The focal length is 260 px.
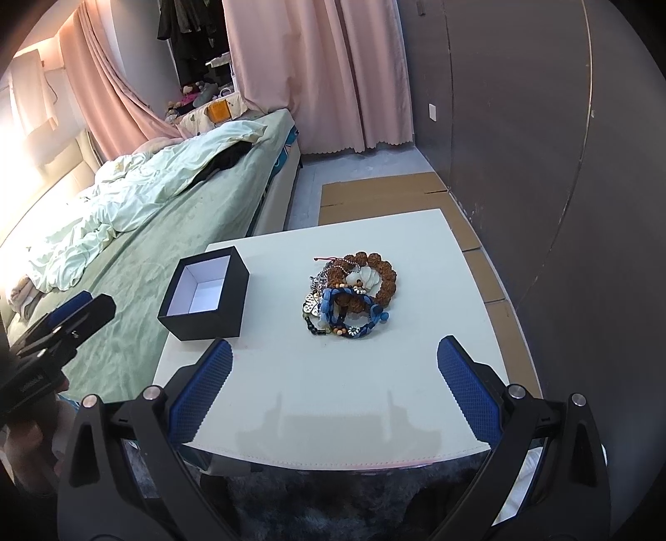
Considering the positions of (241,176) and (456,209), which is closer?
(241,176)

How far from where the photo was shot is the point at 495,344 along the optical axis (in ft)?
0.763

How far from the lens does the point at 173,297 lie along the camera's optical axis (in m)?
0.325

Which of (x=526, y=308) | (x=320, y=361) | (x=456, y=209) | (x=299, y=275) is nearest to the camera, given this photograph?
(x=320, y=361)

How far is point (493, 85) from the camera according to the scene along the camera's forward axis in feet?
1.744

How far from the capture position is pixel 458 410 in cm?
20.0

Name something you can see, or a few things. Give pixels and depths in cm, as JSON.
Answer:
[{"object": "bed", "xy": [137, 258], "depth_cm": 52.2}, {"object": "wall panel", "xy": [541, 167], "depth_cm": 45.7}, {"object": "empty black box", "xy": [206, 298], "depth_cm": 37.3}, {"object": "small table", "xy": [333, 416], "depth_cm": 22.5}]

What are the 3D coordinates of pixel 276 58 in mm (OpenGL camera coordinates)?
(-351, 1285, -1151)

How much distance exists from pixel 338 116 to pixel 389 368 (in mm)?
1671

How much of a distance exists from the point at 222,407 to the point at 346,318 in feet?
0.617

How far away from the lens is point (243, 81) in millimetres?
1169

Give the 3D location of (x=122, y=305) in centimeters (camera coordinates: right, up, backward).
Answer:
(-45.2, -8.1, -40.5)

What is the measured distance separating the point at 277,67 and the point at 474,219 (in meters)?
1.430

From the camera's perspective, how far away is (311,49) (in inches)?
43.90

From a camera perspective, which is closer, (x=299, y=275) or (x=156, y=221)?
(x=299, y=275)

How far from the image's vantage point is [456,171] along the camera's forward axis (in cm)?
106.7

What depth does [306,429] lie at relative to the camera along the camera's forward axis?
0.719ft

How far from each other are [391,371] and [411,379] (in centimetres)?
2.3
